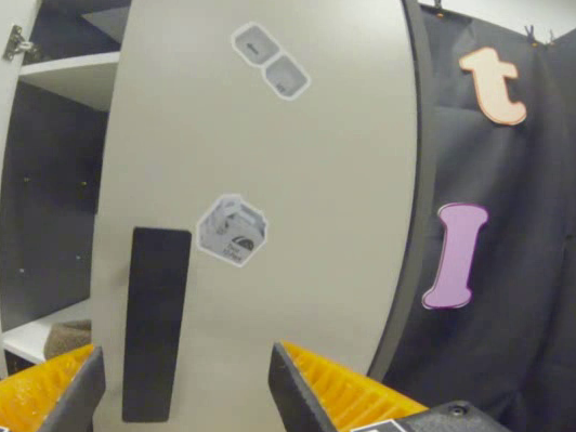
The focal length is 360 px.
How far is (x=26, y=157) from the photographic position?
39.0 cm

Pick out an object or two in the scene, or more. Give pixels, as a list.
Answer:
- black handle (155, 322)

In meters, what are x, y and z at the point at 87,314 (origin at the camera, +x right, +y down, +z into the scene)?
(-0.347, 0.206, 0.517)

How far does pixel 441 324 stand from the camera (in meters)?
0.84

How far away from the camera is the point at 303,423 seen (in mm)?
100

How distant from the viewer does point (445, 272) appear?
82.6 centimetres

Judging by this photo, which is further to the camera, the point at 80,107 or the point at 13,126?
the point at 80,107

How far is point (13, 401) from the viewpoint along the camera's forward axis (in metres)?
0.07

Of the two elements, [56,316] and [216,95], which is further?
[56,316]

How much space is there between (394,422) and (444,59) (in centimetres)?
98.8

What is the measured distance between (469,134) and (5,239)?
1017 mm

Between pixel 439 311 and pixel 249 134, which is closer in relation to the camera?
pixel 249 134

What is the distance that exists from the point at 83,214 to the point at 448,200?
835mm

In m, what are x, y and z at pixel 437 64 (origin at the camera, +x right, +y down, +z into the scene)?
(0.444, -0.446, 0.795)

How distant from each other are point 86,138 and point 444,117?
0.84 meters

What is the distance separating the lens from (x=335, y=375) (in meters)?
0.12

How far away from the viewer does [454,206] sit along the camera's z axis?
813mm

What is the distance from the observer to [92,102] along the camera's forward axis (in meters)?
0.50
